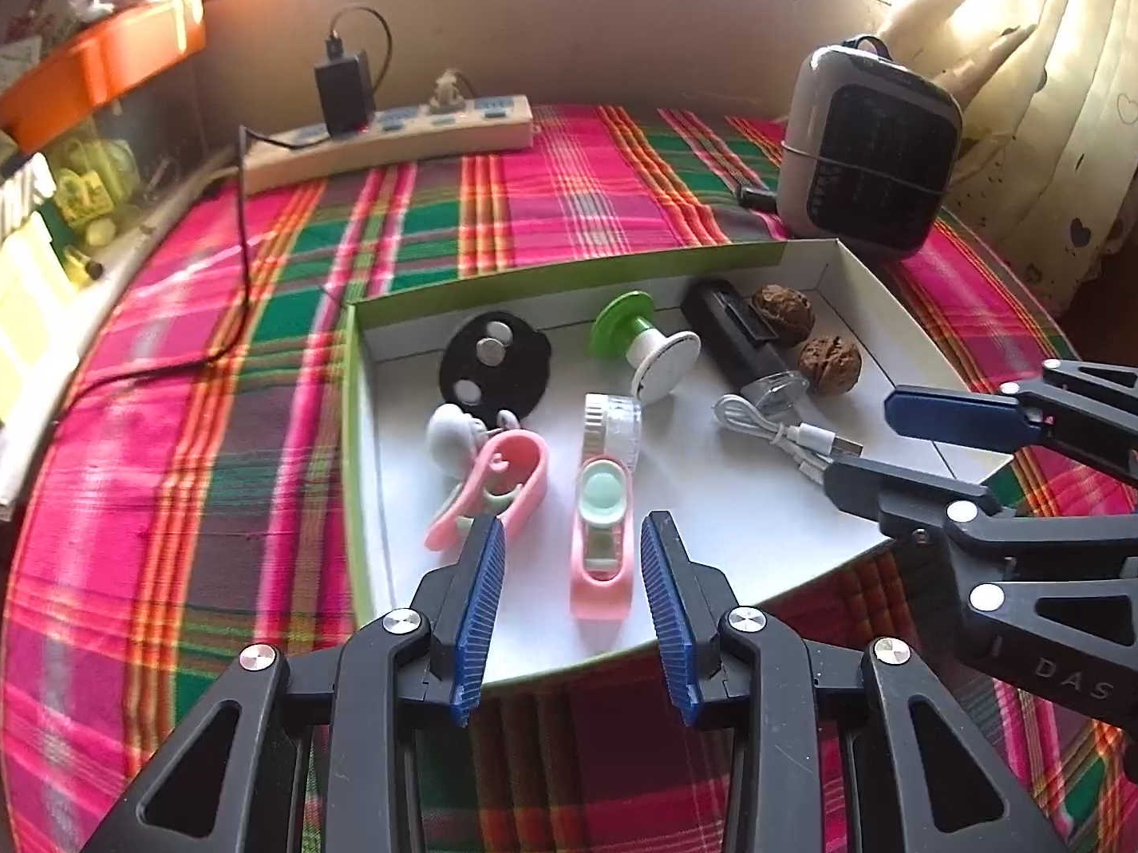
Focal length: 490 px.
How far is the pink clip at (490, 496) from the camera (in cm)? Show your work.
True span ≈ 2.2 cm
Endpoints: (465, 480), (526, 519)
Span in the image = √((526 - 465)² + (519 - 480)²) = 72 px
Distance = focal length · true span / span in the image = 490 · 2.2 / 72 = 15.0 cm
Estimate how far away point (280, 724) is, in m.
0.055
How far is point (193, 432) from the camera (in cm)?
17.8
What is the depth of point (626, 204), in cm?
29.8
